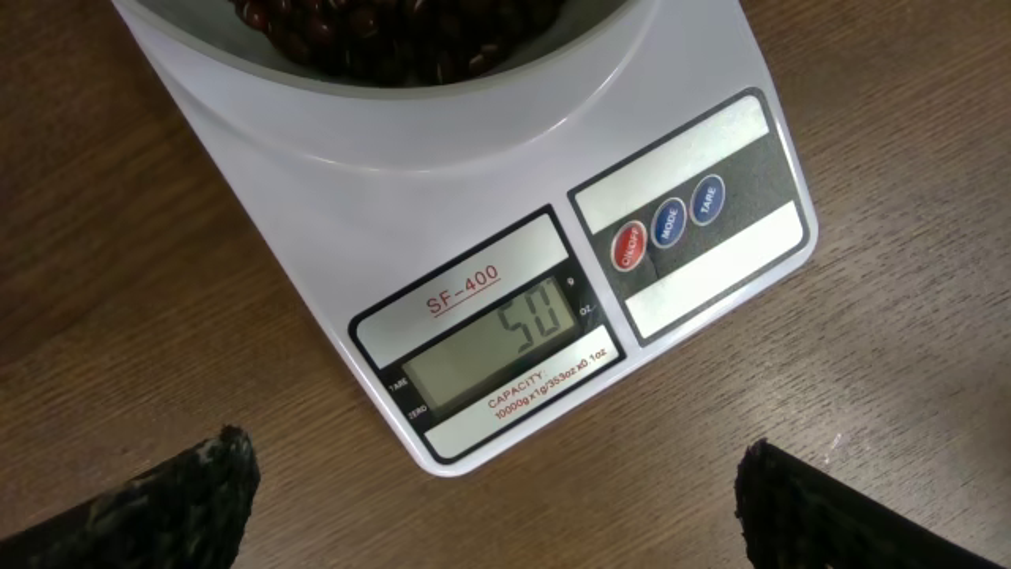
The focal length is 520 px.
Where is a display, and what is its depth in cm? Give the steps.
Pixel: (517, 332)
Edge pixels: (421, 392), (566, 302)
Size in pixels = √((566 − 421)² + (392 − 302)²) = 171 px
True size ≈ 5.1 cm
Depth = focal length × true size / size in pixels = 520 × 5.1 / 171 = 15.5 cm
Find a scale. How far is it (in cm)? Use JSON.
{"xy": [522, 220], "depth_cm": 14.8}
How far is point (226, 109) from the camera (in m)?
0.121
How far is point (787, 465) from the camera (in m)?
0.081
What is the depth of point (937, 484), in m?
0.207
